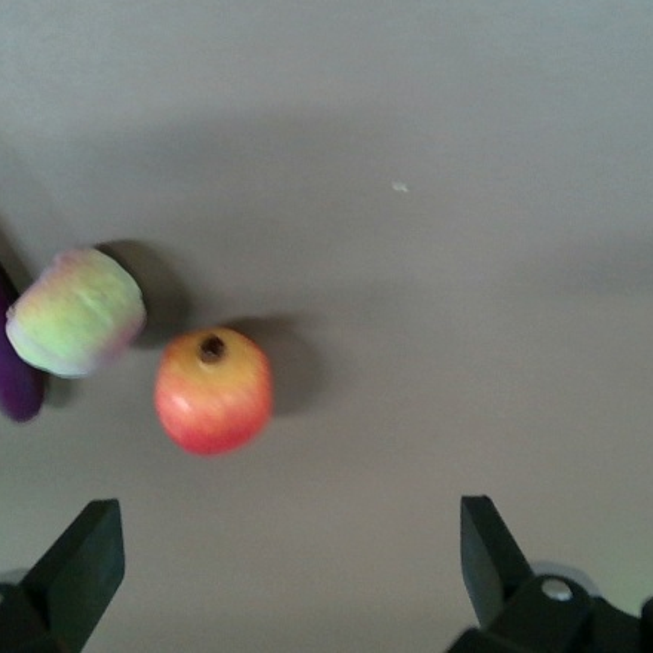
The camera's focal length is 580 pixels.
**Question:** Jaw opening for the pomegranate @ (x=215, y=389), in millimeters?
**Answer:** 68 mm

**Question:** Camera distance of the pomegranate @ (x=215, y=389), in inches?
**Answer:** 13.1 in

